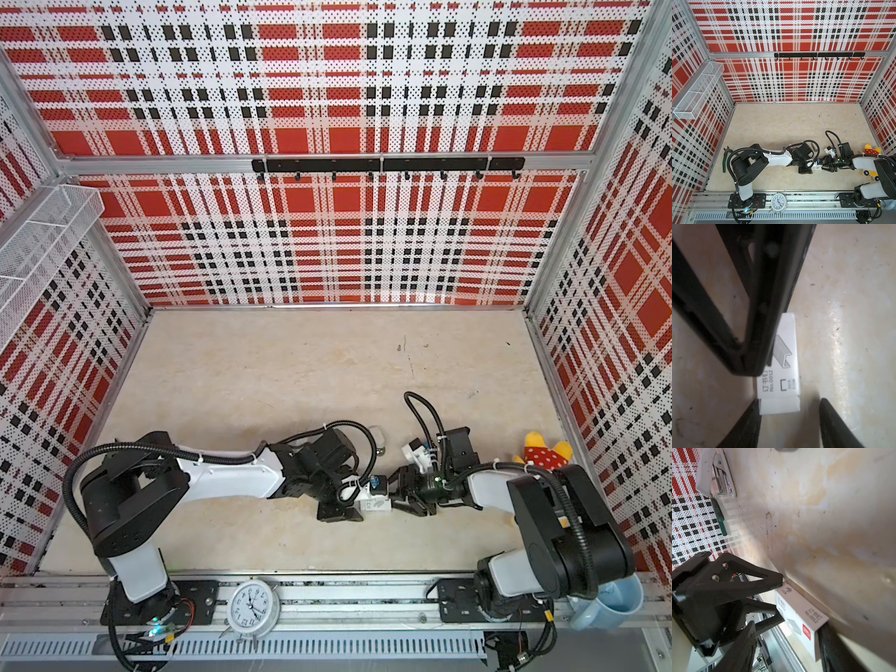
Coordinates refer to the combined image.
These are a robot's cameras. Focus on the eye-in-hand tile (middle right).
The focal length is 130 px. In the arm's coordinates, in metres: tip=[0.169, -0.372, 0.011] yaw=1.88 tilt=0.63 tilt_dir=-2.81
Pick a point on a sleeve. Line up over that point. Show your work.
Sleeve: pixel (783, 360)
Going straight down, the gripper lands at: (789, 407)
Error right in the image ≈ -0.004 m
Error up in the image ≈ 0.033 m
Image right, in the arm's axes = (cos(yaw), sin(yaw)) = (cos(1.88), sin(1.88)) = (-0.304, 0.953)
Image up, in the arm's axes = (-sin(yaw), cos(yaw)) = (-0.953, -0.304)
Move = error right * image right + error up * image up = -0.004 * (-0.304, 0.953) + 0.033 * (-0.953, -0.304) = (-0.030, -0.014) m
Target = tip + move = (0.169, -0.372) + (-0.030, -0.014) = (0.139, -0.386) m
Distance to move = sqrt((-0.030)^2 + (-0.014)^2) = 0.033 m
Lined up already (within 0.02 m)? 0.033 >= 0.02, so no
